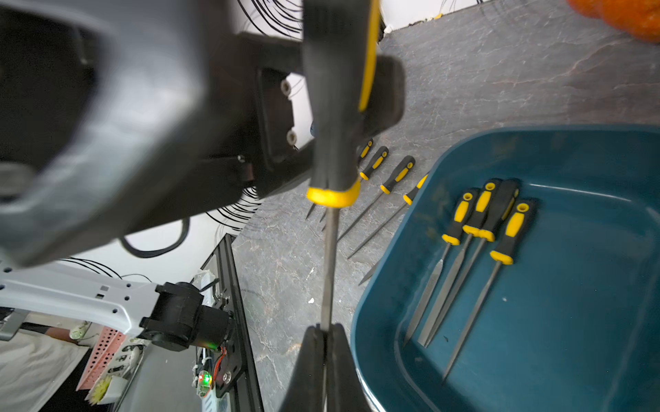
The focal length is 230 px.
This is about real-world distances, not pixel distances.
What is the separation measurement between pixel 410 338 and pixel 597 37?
375 mm

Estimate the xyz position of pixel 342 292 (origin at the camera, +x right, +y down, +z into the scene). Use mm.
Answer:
(27, 114, 323)

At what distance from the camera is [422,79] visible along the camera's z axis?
43.7 centimetres

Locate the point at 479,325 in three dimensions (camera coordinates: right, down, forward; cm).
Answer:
(13.8, 10.0, 20.4)

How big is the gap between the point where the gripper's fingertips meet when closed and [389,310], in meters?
0.163

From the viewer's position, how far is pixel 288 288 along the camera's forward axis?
0.404m

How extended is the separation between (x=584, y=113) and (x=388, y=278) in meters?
0.253

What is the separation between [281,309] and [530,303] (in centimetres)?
32.4

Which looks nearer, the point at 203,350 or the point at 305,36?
the point at 305,36

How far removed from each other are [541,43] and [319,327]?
0.434 metres

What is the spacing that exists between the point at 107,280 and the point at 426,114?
543 mm

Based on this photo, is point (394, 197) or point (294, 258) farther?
point (294, 258)

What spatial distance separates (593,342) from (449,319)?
91 mm

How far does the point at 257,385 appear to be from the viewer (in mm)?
346

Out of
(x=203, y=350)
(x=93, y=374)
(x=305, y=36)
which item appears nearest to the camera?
(x=305, y=36)

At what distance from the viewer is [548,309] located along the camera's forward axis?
0.180m

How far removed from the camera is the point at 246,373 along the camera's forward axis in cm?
37.0

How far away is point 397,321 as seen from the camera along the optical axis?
0.793 ft

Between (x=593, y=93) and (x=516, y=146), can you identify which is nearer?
(x=516, y=146)

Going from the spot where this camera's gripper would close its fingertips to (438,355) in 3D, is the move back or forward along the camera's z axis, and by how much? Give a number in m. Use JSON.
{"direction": "forward", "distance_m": 0.118}

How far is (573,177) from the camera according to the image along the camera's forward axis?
20.2cm

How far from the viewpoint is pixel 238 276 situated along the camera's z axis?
54.2cm

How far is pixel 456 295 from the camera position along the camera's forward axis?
0.226 metres

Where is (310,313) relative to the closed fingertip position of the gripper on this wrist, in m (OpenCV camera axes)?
(-0.019, 0.100, 0.246)

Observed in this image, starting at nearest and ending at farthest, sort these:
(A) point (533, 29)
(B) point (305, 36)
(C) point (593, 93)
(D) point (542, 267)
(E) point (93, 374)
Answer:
(B) point (305, 36) → (D) point (542, 267) → (C) point (593, 93) → (A) point (533, 29) → (E) point (93, 374)

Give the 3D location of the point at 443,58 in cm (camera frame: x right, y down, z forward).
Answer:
(22.2, -25.2, 42.5)

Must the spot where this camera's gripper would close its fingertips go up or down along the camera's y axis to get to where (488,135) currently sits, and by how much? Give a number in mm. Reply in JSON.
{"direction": "up", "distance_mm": 113}
